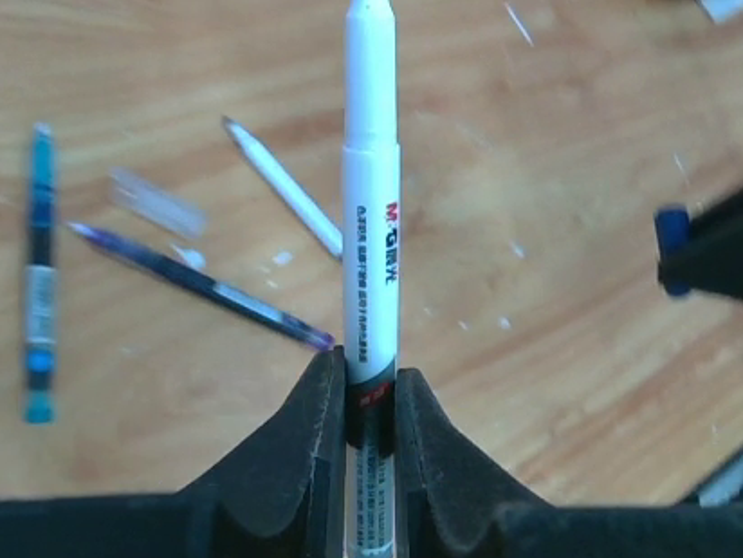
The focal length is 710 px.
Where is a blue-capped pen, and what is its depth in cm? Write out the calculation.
Position in the image: (42, 217)
Edges: (39, 123), (39, 423)
Size in pixels = 423 - 123 = 300 px
Physical size ~ 12.1 cm
Depth = focal length * physical size / size in pixels = 710 * 12.1 / 300 = 28.6 cm
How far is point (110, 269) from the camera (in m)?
0.290
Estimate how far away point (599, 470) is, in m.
0.383
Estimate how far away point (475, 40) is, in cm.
40.8
